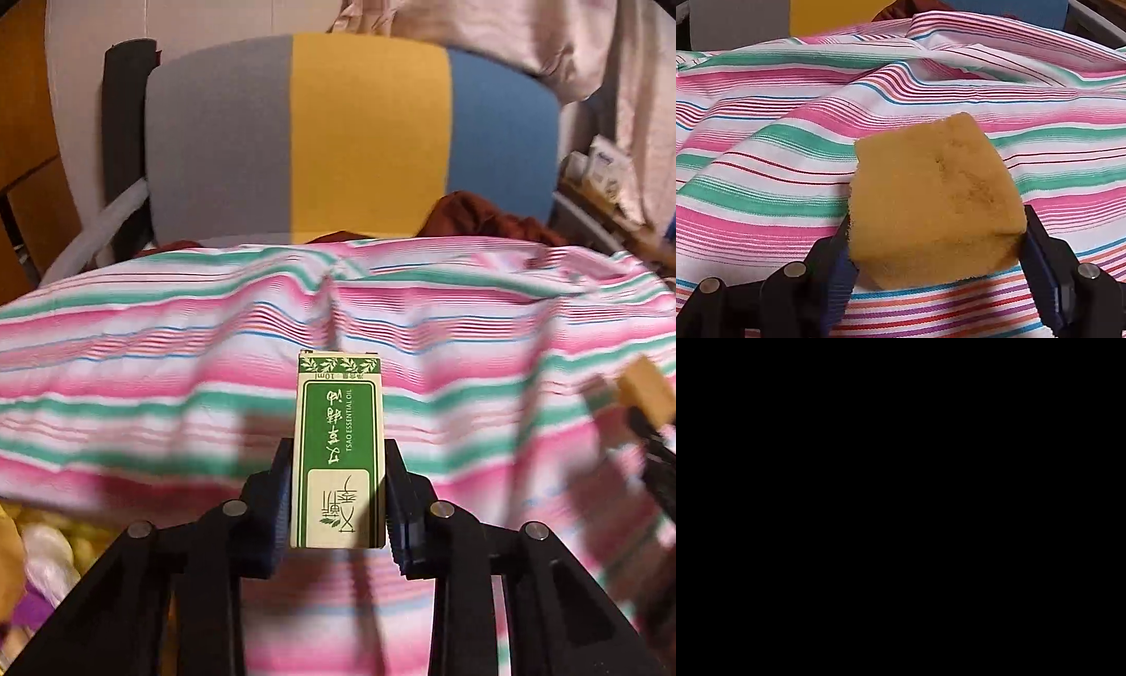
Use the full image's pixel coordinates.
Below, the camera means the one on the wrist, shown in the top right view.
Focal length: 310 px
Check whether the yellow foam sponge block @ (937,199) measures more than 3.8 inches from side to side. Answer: No.
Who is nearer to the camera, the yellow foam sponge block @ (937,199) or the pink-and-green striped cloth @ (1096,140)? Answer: The yellow foam sponge block is the nearer one.
